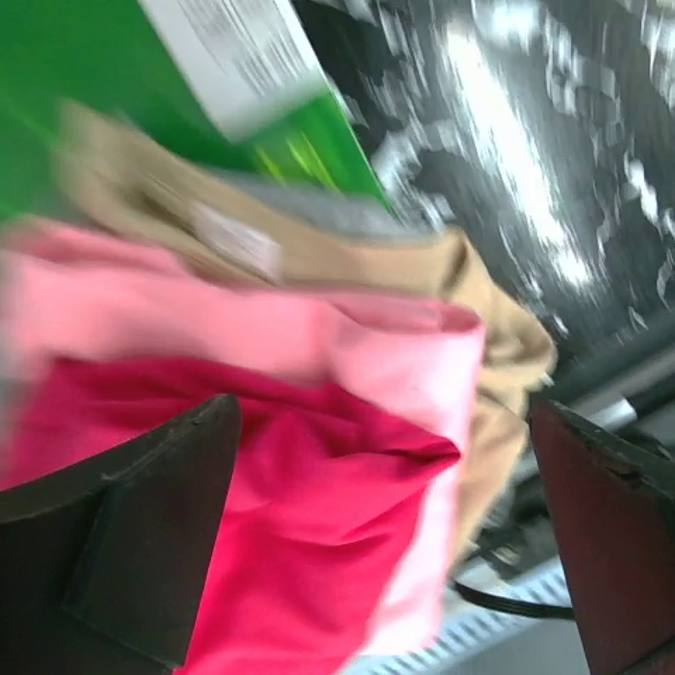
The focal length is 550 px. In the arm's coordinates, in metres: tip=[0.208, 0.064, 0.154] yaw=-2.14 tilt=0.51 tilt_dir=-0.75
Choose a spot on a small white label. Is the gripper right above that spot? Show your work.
Small white label: at (227, 235)
Going straight down, the gripper lands at: (370, 334)
Error right in the image ≈ -0.054 m
Error up in the image ≈ 0.034 m
Image right, in the arm's axes = (cos(yaw), sin(yaw)) = (cos(-2.14), sin(-2.14)) = (-0.539, -0.842)
Image up, in the arm's axes = (-sin(yaw), cos(yaw)) = (0.842, -0.539)
Move = error right × image right + error up × image up = -0.054 × (-0.539, -0.842) + 0.034 × (0.842, -0.539) = (0.058, 0.027) m
Goal = tip + move = (0.208, 0.064) + (0.058, 0.027) = (0.266, 0.091) m
Distance to move = √(0.058² + 0.027²) = 0.064 m
Lined up (within 0.02 m)? 0.064 ≥ 0.02, so no
